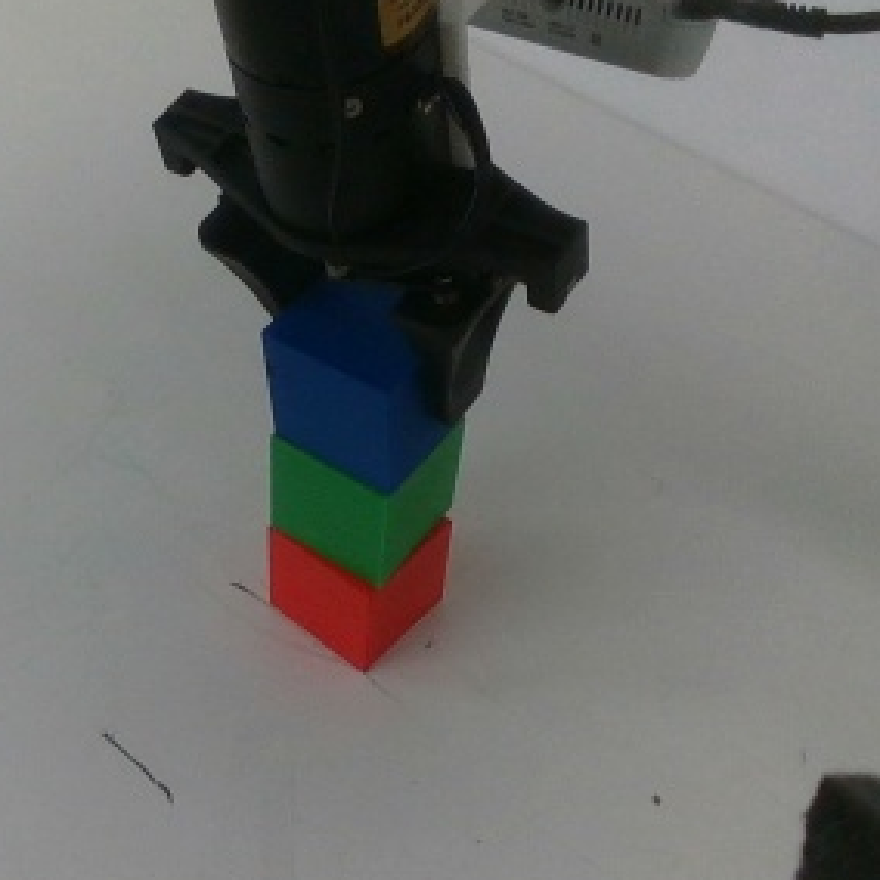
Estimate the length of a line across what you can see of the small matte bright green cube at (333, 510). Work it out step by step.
True size ≈ 6.6 cm
Endpoints: (270, 515), (449, 502)
Apparent size = √((449 − 270)² + (515 − 502)²) = 179 px
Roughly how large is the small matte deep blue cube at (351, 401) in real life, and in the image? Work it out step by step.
True size ≈ 7.0 cm
Endpoints: (311, 291), (385, 491)
Apparent size = √((385 − 311)² + (491 − 291)²) = 213 px
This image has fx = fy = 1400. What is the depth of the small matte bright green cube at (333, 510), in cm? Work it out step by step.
Depth = focal length × true size ÷ apparent size = 1400 × 6.6 ÷ 179 = 51.6 cm
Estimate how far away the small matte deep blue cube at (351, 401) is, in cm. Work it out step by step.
Depth = focal length × true size ÷ apparent size = 1400 × 7.0 ÷ 213 = 46.0 cm
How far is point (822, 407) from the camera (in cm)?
64.1
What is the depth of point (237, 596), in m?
0.563
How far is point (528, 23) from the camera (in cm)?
40.0
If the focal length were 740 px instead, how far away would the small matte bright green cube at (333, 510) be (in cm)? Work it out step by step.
Depth = focal length × true size ÷ apparent size = 740 × 6.6 ÷ 179 = 27.3 cm
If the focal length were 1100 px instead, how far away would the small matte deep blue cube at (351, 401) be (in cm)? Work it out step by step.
Depth = focal length × true size ÷ apparent size = 1100 × 7.0 ÷ 213 = 36.2 cm
